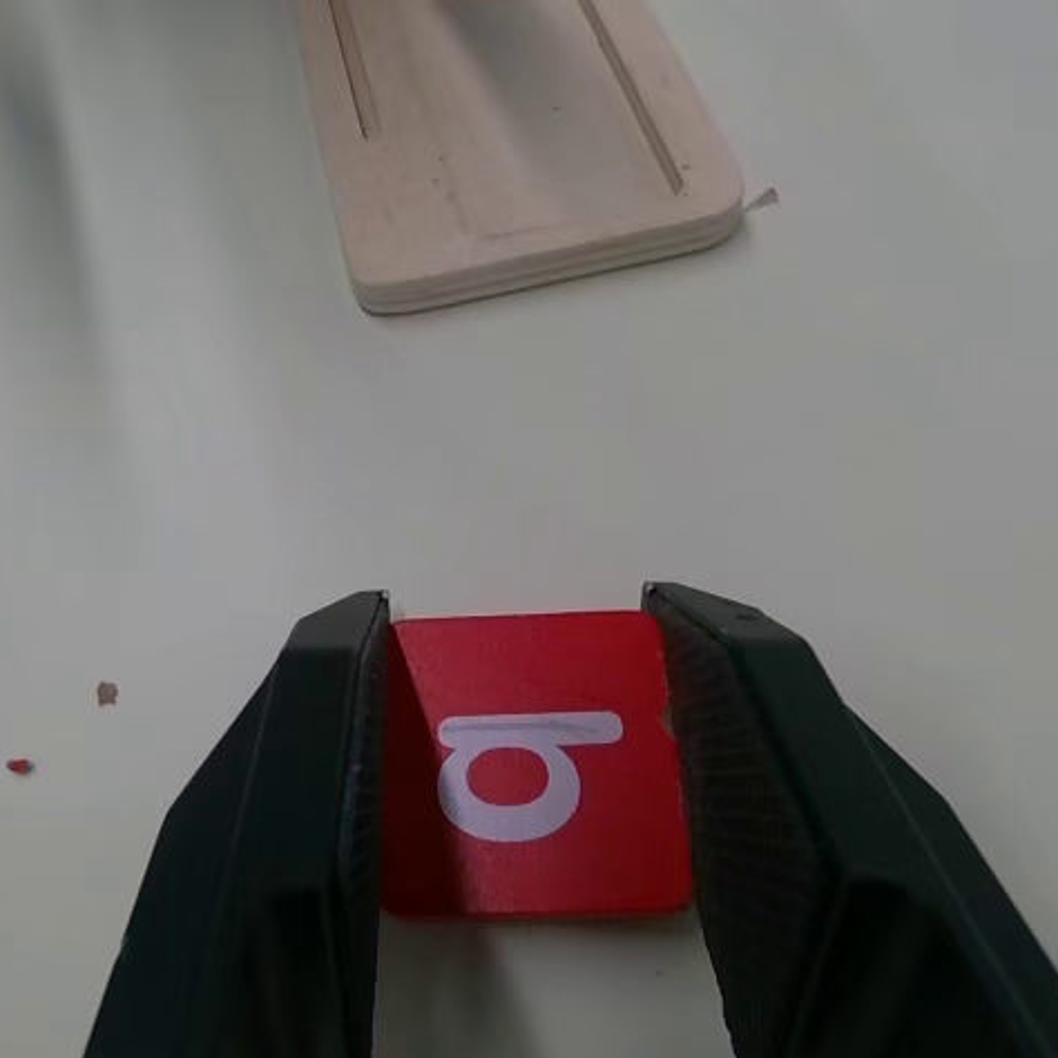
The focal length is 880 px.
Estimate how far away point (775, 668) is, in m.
0.074
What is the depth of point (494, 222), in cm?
13.6
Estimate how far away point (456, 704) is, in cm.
9.3
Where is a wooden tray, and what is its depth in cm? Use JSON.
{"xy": [518, 143], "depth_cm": 14.3}
